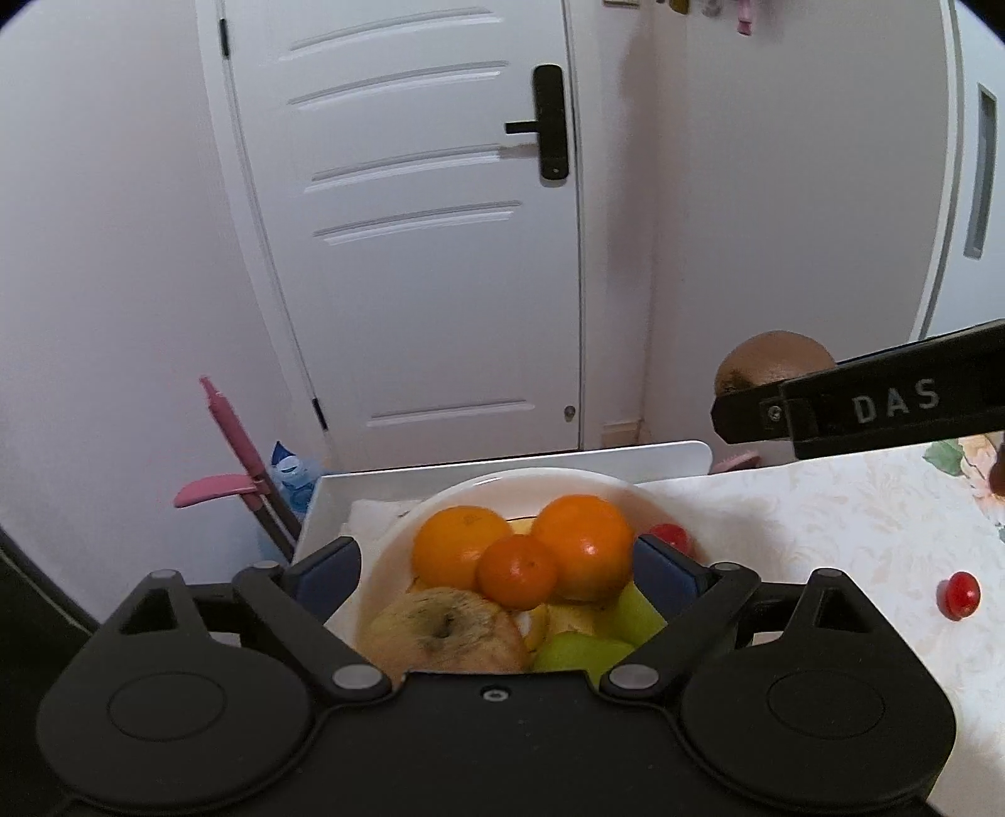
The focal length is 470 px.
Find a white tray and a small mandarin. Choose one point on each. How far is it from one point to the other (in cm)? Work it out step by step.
White tray: pixel (516, 462), depth ~ 30.1 cm
Small mandarin: pixel (516, 570), depth ~ 20.9 cm
Offset across the image ~ 4.5 cm
Depth offset = 30.1 - 20.9 = 9.2 cm
Total distance = sqrt(offset across the image**2 + depth offset**2) = sqrt(4.5**2 + 9.2**2) = 10.2 cm
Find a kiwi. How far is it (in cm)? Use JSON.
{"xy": [776, 364], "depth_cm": 14.5}
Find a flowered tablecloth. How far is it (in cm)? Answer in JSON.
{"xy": [816, 535], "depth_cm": 26.9}
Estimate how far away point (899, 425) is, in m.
0.076
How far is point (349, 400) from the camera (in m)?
1.308
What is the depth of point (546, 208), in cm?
99.2
